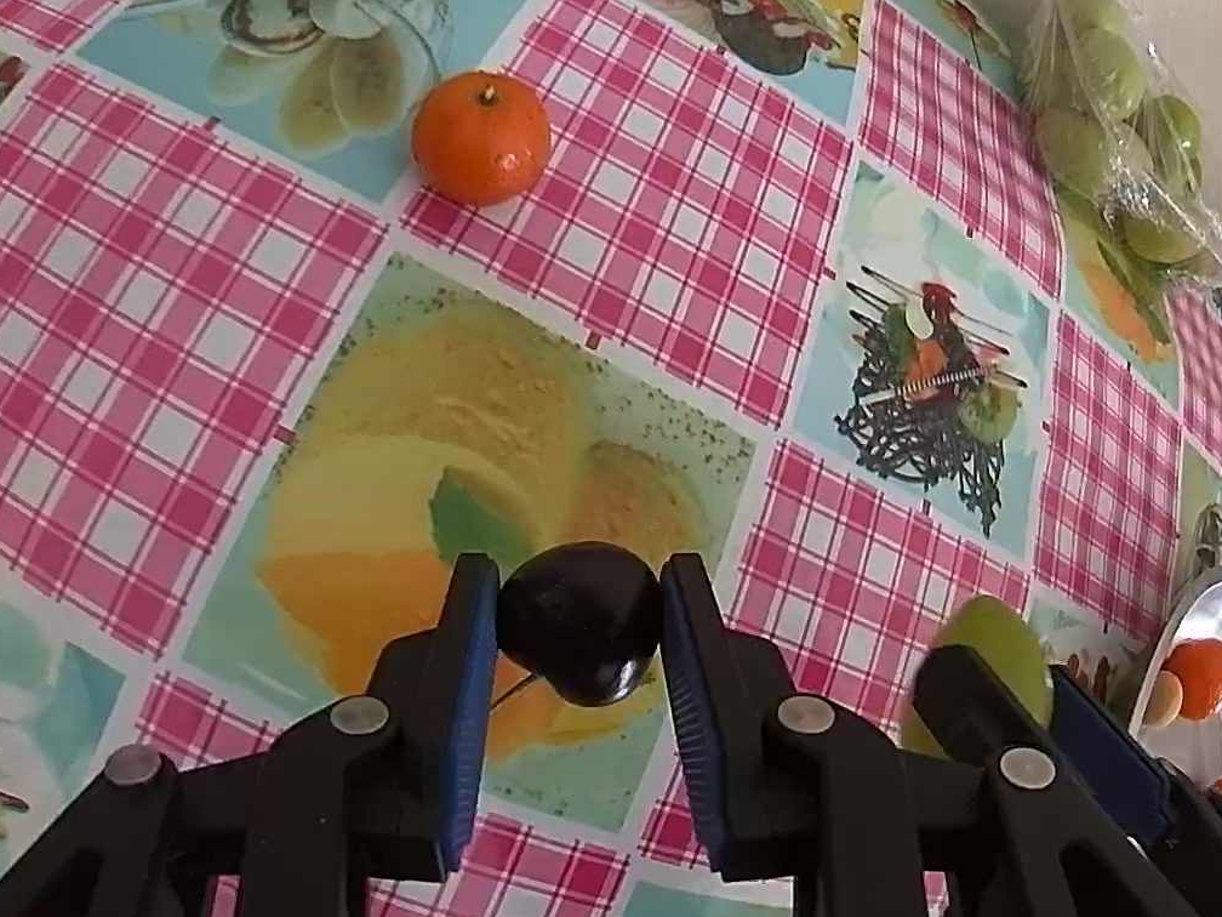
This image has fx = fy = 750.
Q: Looking at this photo, what's the depth of the small orange at (484, 124)? Use inches. Reply in plain English.
A: The camera is separated from the small orange at (484, 124) by 7.0 in.
Q: Not the length, the width: how wide is the small orange at (484, 124)? Use inches. Reply in plain English.
A: The width across the small orange at (484, 124) works out to 1.4 in.
